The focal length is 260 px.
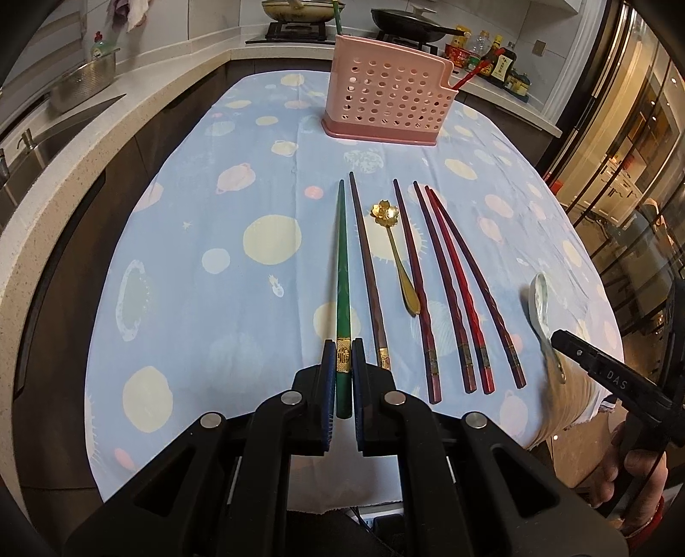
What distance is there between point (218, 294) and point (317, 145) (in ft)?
0.75

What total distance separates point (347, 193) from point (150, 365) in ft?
0.79

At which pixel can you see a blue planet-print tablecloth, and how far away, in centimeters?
(205, 205), 22.8 centimeters

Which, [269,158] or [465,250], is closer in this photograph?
[465,250]

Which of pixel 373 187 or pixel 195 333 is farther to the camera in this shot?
pixel 373 187

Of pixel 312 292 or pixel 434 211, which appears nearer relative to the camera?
pixel 312 292

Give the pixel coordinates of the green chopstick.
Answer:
(342, 265)

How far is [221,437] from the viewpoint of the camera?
2.10 inches

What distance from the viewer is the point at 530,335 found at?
8.28 inches

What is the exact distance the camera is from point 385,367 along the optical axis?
173 millimetres

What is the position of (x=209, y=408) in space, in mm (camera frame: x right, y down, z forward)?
(-86, 85, 139)

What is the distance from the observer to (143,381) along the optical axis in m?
0.14

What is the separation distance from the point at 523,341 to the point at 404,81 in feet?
1.10

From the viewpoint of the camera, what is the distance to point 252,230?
220 millimetres

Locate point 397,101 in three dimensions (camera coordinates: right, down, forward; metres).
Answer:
(0.073, -0.239, 0.295)

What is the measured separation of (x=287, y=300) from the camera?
19.1 centimetres

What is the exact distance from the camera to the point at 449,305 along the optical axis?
0.21 m

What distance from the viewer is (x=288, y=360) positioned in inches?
6.59

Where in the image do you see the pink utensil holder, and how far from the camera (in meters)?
(385, 90), 0.277 meters

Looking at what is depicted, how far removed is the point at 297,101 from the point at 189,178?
263 mm
